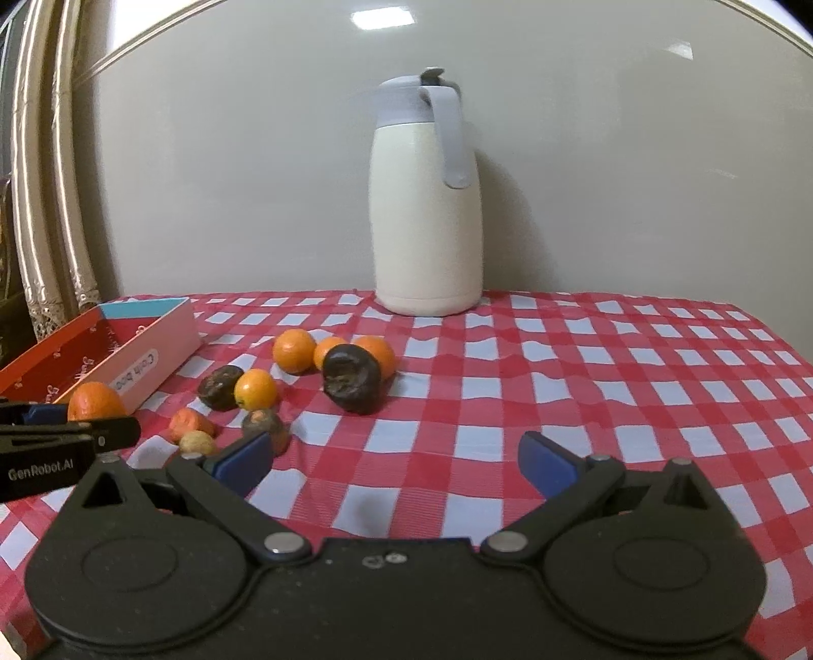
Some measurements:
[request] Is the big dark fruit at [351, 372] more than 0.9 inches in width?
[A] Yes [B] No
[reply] A
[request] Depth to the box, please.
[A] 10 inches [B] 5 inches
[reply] A
